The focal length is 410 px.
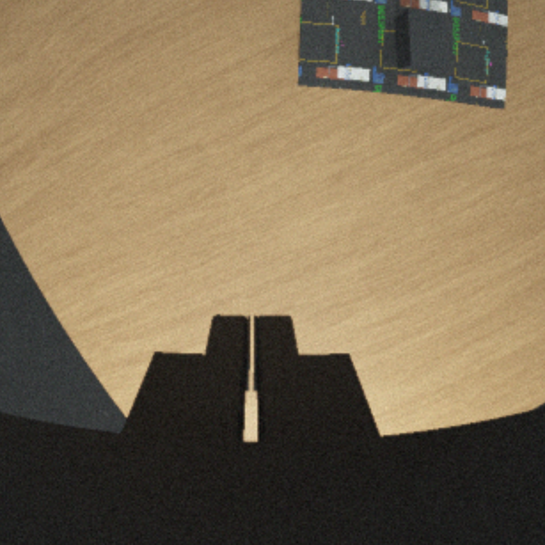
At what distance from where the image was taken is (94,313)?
45.7 centimetres

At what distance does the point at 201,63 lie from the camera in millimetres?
351

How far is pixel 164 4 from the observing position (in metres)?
0.33

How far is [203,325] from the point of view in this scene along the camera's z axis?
46.1cm

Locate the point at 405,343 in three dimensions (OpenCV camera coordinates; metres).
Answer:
(0.158, 0.087, 0.472)

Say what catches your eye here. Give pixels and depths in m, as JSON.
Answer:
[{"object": "block", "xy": [421, 39], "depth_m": 0.294}, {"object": "book", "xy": [368, 7], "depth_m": 0.318}]

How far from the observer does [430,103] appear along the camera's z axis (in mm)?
367

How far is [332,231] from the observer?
41.8cm

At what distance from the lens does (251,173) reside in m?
0.39

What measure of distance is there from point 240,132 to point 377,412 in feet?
1.26

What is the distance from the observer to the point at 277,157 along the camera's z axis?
0.39m

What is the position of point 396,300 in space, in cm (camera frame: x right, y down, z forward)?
(13.9, 3.4, 45.0)

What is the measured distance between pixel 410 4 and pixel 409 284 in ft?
0.95

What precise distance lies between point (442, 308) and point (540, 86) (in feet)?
0.90
